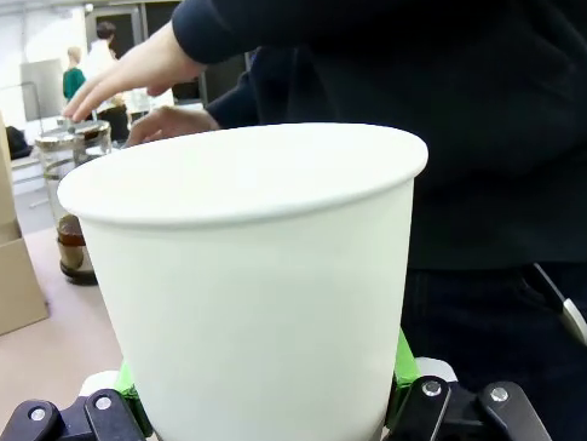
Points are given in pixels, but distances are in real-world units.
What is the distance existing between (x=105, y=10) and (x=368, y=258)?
660.3 centimetres

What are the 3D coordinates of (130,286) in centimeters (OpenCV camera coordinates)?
(-2.7, 1.1, 7.0)

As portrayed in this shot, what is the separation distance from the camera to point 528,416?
7.9 cm

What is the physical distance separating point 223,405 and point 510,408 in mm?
61

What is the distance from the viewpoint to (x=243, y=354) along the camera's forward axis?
2.77 inches

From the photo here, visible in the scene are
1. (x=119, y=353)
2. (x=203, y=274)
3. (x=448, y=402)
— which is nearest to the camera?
(x=203, y=274)

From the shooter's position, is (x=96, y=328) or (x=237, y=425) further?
(x=96, y=328)

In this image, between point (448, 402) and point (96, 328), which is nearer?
point (448, 402)

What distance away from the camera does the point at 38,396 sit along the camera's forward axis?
0.287m

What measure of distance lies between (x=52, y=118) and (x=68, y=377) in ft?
19.773

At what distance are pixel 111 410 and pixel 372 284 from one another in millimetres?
64

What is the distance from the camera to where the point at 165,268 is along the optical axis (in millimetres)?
65

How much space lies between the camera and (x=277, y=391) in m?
0.074

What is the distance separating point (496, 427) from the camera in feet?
0.263

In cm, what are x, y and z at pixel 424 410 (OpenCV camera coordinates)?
(2.9, 4.1, 8.7)

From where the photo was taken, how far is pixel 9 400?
27.9cm

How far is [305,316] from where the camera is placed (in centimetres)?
6.9

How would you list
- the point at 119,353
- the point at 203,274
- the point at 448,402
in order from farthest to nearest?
the point at 119,353 → the point at 448,402 → the point at 203,274

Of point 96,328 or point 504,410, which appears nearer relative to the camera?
point 504,410

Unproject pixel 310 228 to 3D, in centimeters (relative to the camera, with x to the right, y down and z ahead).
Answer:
(0.2, 0.1, 6.3)

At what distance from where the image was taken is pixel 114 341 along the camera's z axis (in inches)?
14.41
